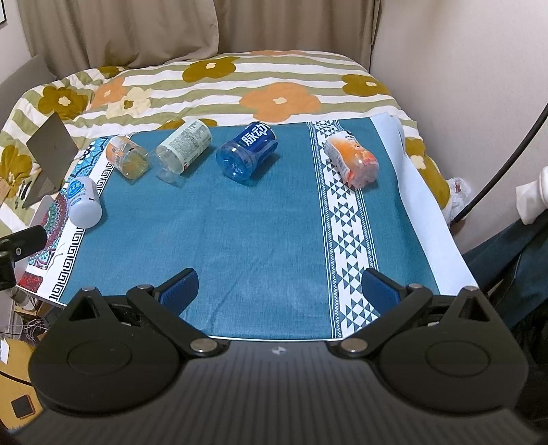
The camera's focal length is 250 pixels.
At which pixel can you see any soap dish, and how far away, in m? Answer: I can't tell, because I don't see any soap dish.
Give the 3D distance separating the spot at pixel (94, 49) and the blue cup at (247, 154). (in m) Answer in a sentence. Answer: My estimate is 1.591 metres.
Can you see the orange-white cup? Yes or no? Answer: yes
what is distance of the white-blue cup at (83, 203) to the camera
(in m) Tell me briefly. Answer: Roughly 0.306 metres from the viewpoint.
